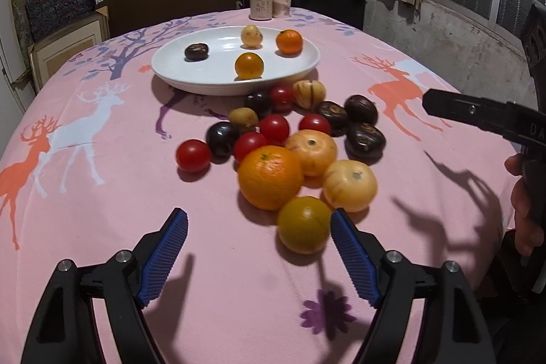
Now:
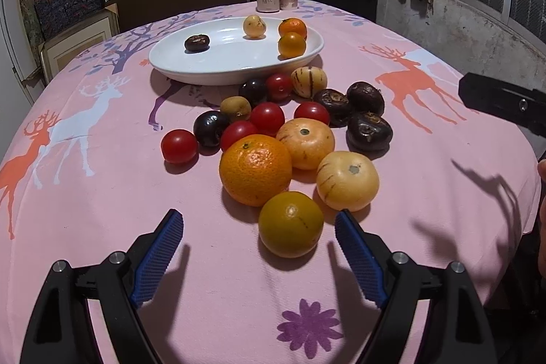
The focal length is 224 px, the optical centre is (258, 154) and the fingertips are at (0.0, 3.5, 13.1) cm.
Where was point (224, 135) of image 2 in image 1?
[236, 145]
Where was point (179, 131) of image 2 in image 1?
[193, 141]
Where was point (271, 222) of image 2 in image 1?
[290, 223]
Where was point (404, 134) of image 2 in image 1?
[396, 142]
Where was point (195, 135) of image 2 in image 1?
[209, 145]
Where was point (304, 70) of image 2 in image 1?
[306, 84]
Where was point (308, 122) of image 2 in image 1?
[314, 134]
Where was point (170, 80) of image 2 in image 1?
[173, 88]
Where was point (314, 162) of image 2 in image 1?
[321, 169]
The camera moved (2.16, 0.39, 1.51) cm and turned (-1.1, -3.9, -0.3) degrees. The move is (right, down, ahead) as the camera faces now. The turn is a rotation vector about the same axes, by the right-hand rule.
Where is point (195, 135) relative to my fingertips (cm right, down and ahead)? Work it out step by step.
In image 1: (209, 145)
Lens distortion: small
Without the rotation = (209, 145) rotated by (1.1, 3.9, 0.3) degrees = (225, 141)
Disparity in x = 225 - 195 = 30 px
Pixels from centre = 225 - 258 = -33 px
Depth = (focal length × move right - pixels from centre × move ahead) / disparity = (224 × 2.16 - (-33) × 1.51) / 30 = (483.84 - (-49.83)) / 30 = 533.67 / 30 = 17.8 cm
Right of the camera = (x - centre x) × depth / focal length = (195 - 258) × 17.8 / 224 = -5.0 cm
Down from the camera = (y - centre y) × depth / focal length = (135 - 154) × 17.8 / 224 = -1.5 cm
Offset = (right, down, depth) - fingertips = (-5.0, -1.5, 17.8) - (0.0, 3.5, 13.1) = (-5.0, -5.0, 4.7) cm
Between the fingers? no
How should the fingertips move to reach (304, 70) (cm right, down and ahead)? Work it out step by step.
In image 1: (306, 84)
Lens distortion: small
Without the rotation = (306, 84) rotated by (1.1, 3.9, 0.3) degrees = (323, 78)
Disparity in x = 323 - 304 = 19 px
Pixels from centre = 323 - 258 = 65 px
Depth = (focal length × move right - pixels from centre × move ahead) / disparity = (224 × 2.16 - 65 × 1.51) / 19 = (483.84 - 98.15) / 19 = 385.69 / 19 = 20.3 cm
Right of the camera ≈ 4.5 cm
Down from the camera ≈ -8.1 cm
Offset = (right, down, depth) - fingertips = (4.5, -8.1, 20.3) - (0.0, 3.5, 13.1) = (4.5, -11.6, 7.2) cm
Between the fingers? no
